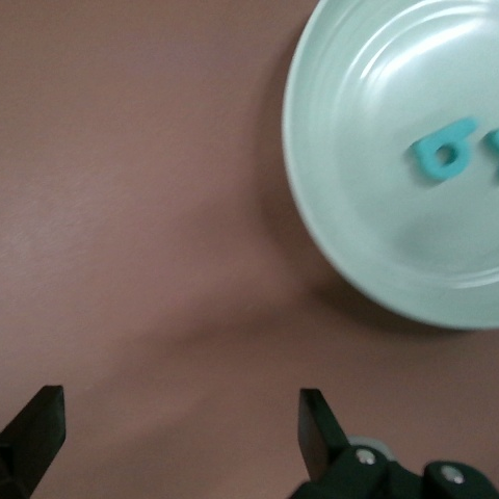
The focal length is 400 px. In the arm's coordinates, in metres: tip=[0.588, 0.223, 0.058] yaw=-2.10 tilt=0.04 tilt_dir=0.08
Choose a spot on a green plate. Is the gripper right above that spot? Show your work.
Green plate: pixel (375, 239)
Spot straight below the gripper: (194, 348)
Gap right in the picture ≈ 0.097 m
Gap up in the picture ≈ 0.060 m
Picture right, in the arm's axes = (cos(yaw), sin(yaw)) = (cos(-2.10), sin(-2.10)) = (-0.505, -0.863)
Picture up, in the arm's axes = (-sin(yaw), cos(yaw)) = (0.863, -0.505)
Move = gap right × picture right + gap up × picture up = 0.097 × (-0.505, -0.863) + 0.060 × (0.863, -0.505) = (0.003, -0.114) m
Target = tip + move = (0.588, 0.223) + (0.003, -0.114) = (0.591, 0.109) m
Distance to move = √(0.003² + (-0.114)²) = 0.114 m
Lined up (within 0.02 m)? 0.114 ≥ 0.02, so no
